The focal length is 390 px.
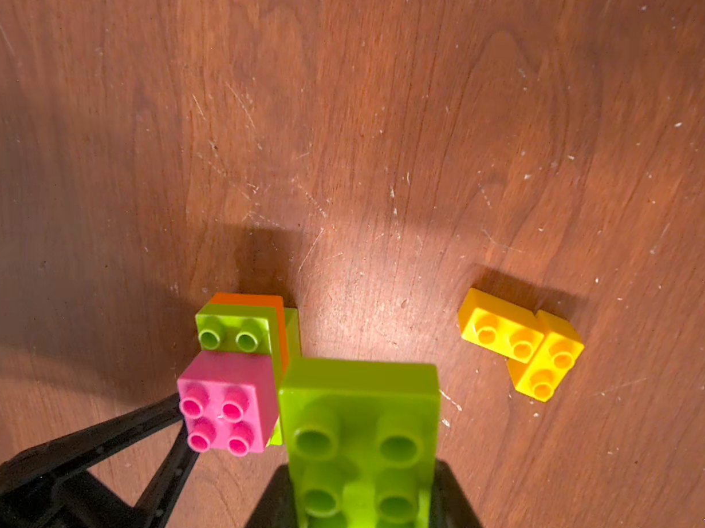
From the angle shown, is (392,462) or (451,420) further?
(451,420)

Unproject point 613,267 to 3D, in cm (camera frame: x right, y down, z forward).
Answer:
(11.5, 0.1, 16.4)

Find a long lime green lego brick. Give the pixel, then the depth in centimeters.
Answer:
[359, 455], 7.8 centimeters

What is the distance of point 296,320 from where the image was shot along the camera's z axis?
19.5cm

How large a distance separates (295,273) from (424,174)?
7.5cm

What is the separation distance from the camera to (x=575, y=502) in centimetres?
21.3

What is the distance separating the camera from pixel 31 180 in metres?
0.20

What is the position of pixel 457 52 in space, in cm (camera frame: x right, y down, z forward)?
(4.0, -7.5, 14.6)

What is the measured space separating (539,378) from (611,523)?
128 millimetres

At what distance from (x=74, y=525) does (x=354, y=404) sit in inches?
6.15

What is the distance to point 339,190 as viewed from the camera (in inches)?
6.76

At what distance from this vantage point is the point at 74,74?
0.570ft

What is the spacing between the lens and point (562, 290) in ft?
0.56

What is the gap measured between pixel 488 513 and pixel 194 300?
20.6 cm

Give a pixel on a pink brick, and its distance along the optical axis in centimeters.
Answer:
[224, 406], 15.1 centimeters

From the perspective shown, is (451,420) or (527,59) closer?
(527,59)

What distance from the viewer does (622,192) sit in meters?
0.15

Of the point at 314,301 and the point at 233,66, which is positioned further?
the point at 314,301

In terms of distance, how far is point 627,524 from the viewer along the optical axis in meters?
0.21
